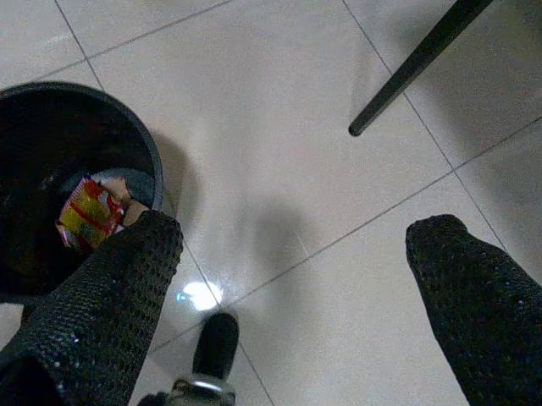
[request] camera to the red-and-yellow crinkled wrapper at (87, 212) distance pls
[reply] About 0.549m.
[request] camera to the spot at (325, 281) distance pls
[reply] About 0.628m.
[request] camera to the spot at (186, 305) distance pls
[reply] About 0.603m.
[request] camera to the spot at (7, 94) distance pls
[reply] About 0.389m.
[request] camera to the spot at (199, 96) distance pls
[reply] About 0.665m.
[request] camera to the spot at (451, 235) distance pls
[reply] About 0.082m.
